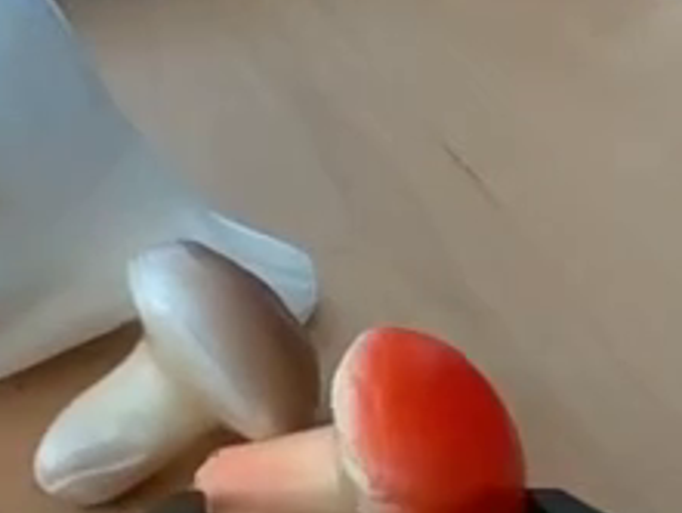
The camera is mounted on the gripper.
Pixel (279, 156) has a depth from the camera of 7.1 in.
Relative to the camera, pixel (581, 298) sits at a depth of 5.6 in.
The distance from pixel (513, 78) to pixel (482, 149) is 1.0 in.
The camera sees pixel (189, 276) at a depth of 4.5 in.
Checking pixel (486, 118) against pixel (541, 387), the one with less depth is pixel (541, 387).
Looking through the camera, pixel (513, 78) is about 7.6 in away.
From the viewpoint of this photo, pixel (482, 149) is 6.9 in away.
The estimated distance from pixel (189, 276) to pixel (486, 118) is 3.4 in.
